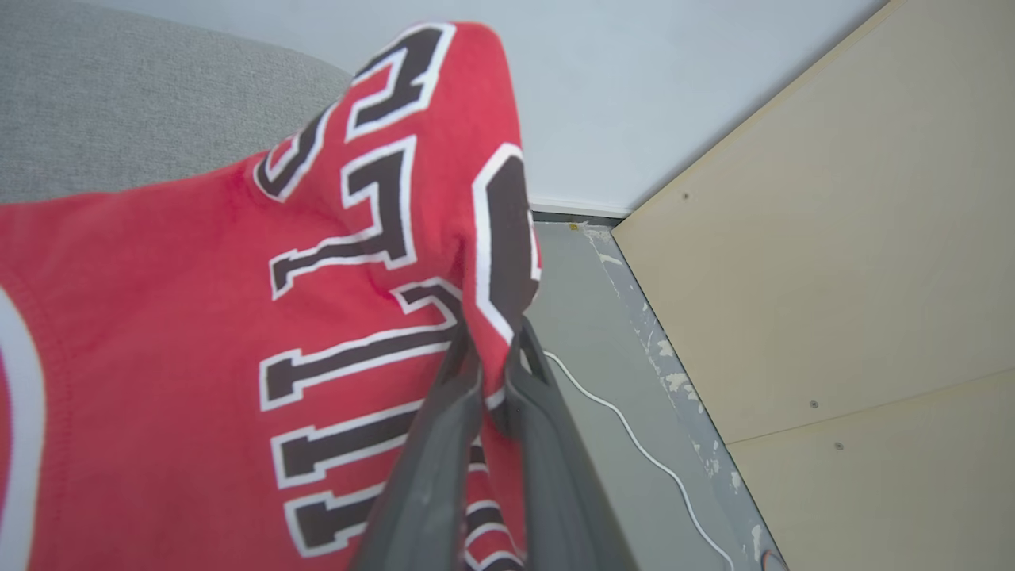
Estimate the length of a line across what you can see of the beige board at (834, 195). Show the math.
Real span ≈ 56.2 cm
Opposite edges: (803, 76), (889, 402)
Span in the image = sqrt((889 - 803)^2 + (402 - 76)^2) = 337 px
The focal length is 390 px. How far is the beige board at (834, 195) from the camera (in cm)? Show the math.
Depth = focal length * real span / span in the image = 390 * 56.2 / 337 = 65.0 cm
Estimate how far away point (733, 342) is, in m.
0.806
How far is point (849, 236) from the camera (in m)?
0.622
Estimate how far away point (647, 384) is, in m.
0.824
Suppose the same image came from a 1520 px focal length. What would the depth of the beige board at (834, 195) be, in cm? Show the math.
Depth = focal length * real span / span in the image = 1520 * 56.2 / 337 = 253.5 cm
